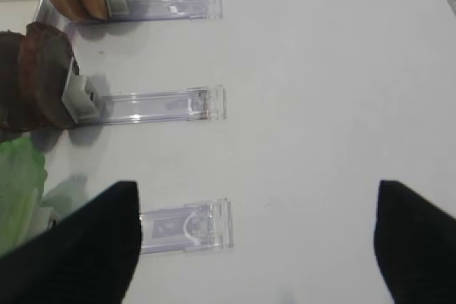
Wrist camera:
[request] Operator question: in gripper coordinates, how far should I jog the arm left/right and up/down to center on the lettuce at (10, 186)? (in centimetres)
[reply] Move 16.2 centimetres to the left and 7.2 centimetres down.
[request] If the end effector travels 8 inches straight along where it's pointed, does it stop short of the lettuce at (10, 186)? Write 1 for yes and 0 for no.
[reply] 0
